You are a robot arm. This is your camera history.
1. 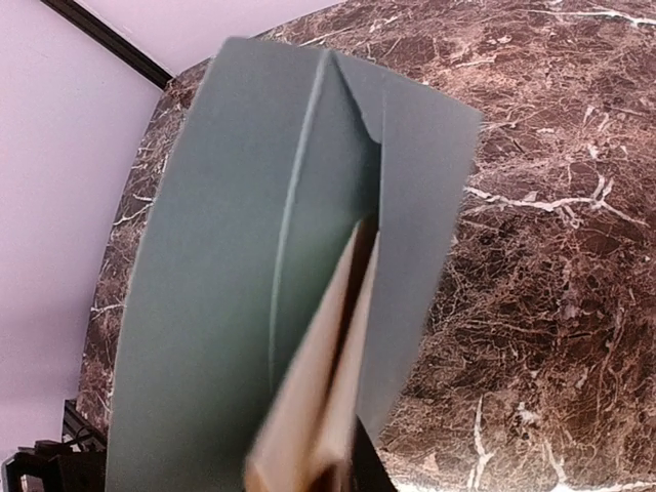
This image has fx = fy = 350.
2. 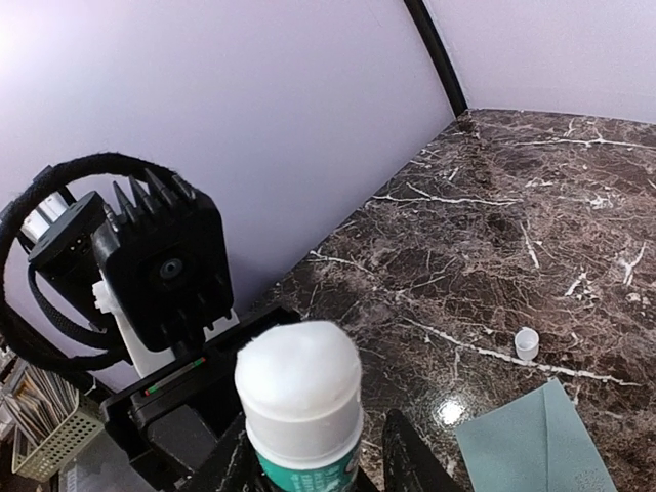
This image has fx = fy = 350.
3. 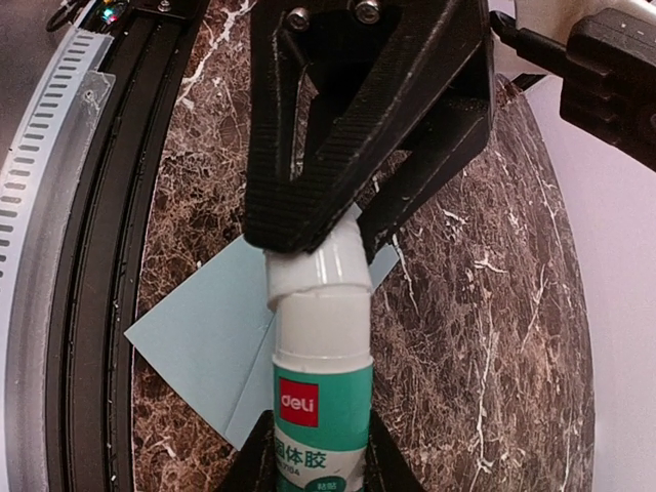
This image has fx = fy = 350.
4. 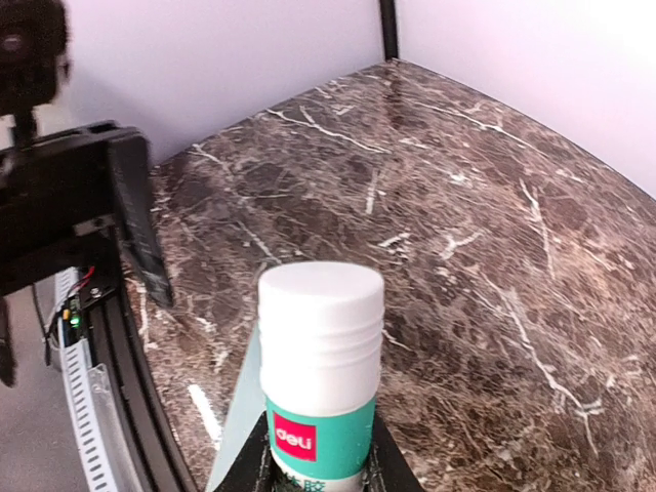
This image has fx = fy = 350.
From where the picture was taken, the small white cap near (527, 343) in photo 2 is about 0.284m away.
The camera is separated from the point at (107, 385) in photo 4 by 0.333m.
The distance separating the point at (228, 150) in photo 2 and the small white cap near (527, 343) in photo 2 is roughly 0.510m.
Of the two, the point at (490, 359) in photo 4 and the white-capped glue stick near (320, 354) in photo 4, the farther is the point at (490, 359) in photo 4.
